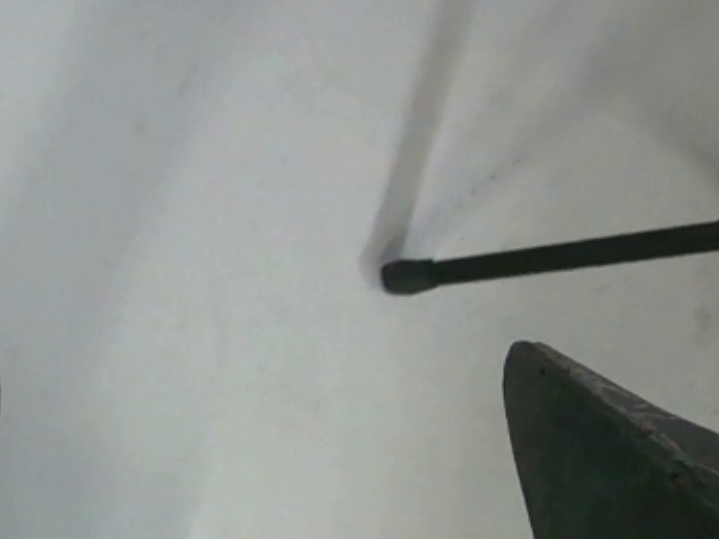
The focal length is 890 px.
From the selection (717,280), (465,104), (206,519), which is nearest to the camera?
(206,519)

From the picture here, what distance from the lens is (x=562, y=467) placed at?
0.413 ft

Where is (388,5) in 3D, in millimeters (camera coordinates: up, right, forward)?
(144, 14, 489)

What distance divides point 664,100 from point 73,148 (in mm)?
340

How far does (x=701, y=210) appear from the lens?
1.759 feet

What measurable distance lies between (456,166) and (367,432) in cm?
15.0

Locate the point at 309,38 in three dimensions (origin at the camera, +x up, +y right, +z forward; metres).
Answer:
(0.122, -0.028, 0.469)

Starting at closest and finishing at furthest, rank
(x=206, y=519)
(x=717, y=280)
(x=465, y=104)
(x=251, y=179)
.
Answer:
(x=206, y=519), (x=251, y=179), (x=465, y=104), (x=717, y=280)

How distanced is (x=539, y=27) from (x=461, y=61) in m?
0.056

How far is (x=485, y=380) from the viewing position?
47.2 centimetres

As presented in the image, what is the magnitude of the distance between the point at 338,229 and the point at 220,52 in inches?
4.29

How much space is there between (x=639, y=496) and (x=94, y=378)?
1.113 feet

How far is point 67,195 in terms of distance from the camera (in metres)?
0.412

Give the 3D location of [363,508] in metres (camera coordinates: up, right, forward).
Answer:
(-0.116, 0.001, 0.438)

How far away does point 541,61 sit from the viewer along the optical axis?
0.517 meters

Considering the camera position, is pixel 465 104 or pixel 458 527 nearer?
pixel 458 527

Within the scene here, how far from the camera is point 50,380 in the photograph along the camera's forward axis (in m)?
0.396

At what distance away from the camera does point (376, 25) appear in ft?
1.587

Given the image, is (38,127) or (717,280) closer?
(38,127)

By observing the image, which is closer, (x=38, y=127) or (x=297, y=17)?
(x=38, y=127)

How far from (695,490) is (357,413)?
1.180ft

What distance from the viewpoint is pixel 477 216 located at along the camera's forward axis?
486mm

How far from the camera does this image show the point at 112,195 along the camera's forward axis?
42.0 cm
